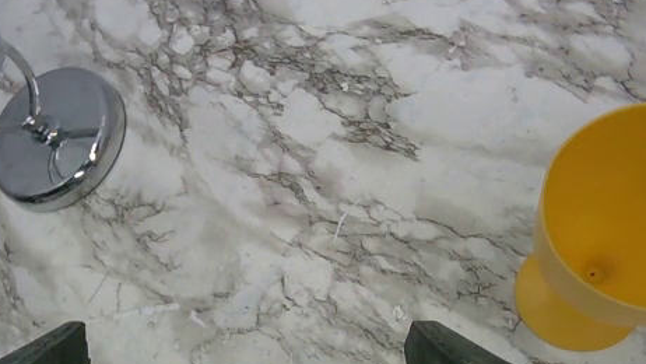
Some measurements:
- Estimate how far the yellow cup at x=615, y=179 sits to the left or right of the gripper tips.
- For the yellow cup at x=615, y=179: 15.7 cm to the right.
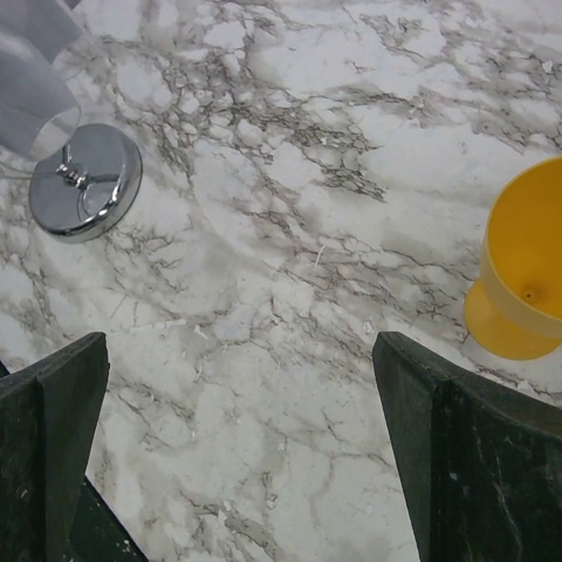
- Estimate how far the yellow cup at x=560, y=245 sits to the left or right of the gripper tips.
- For the yellow cup at x=560, y=245: 17.2 cm to the right.
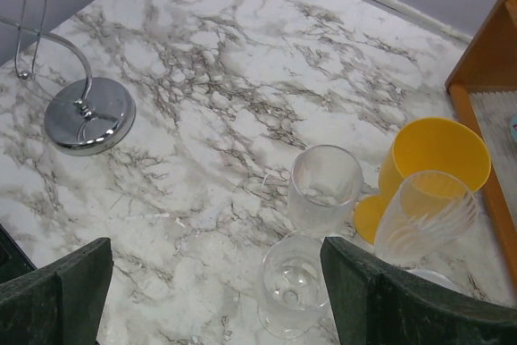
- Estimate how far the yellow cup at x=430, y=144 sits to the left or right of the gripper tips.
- For the yellow cup at x=430, y=144: 19.8 cm to the right.
